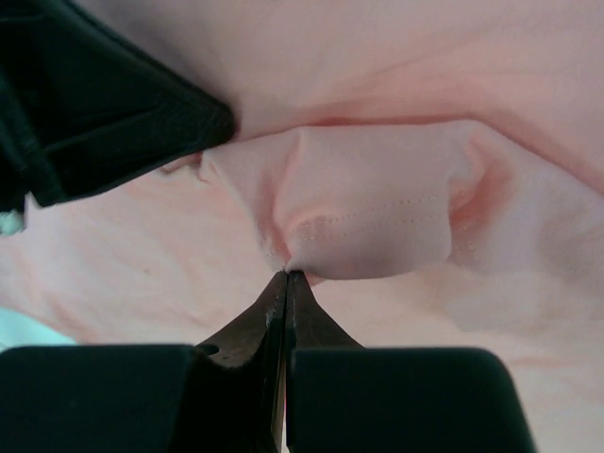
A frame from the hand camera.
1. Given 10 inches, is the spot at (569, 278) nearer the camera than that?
yes
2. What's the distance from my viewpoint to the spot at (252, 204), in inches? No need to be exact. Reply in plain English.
Maybe 6 inches.
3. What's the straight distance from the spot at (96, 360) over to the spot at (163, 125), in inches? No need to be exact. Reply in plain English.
roughly 5 inches
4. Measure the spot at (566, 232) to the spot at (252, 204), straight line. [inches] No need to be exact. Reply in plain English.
I get 5 inches.
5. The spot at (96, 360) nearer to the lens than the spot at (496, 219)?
yes
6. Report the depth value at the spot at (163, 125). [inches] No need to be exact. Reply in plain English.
About 6 inches.
